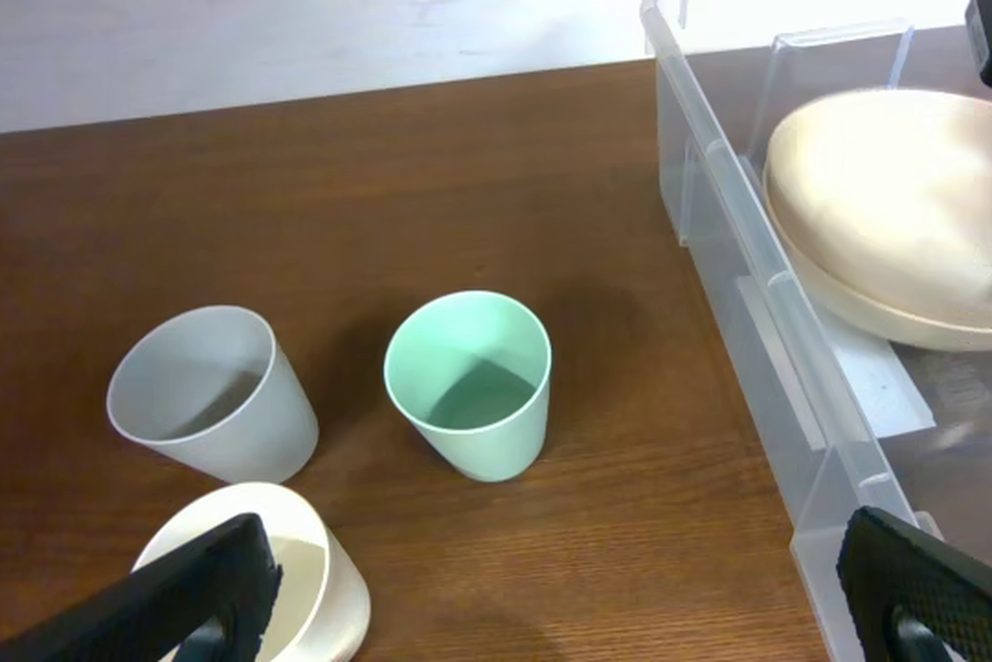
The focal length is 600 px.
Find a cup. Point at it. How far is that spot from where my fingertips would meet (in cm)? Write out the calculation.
Where the fingertips would meet: at (557, 543), depth ~ 9.5 cm
Cup: at (204, 401), depth ~ 32.8 cm
Ahead = object depth - fingertip depth = 32.8 - 9.5 = 23.3 cm
Right of the fingertips ~ -19.7 cm
Down from the fingertips ~ 0.5 cm
Straight-line distance = sqrt(ahead**2 + right**2 + down**2) = sqrt(23.3**2 + (-19.7)**2 + 0.5**2) = 30.5 cm
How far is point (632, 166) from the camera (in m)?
0.467
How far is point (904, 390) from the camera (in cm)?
33.8
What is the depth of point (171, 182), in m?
0.497
